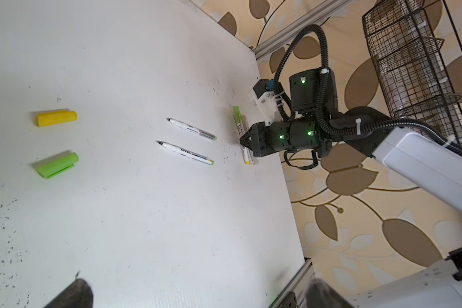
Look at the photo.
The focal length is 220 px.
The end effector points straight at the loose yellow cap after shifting 15.8 cm left and 2.2 cm up.
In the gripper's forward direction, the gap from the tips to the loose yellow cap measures 18.5 cm.
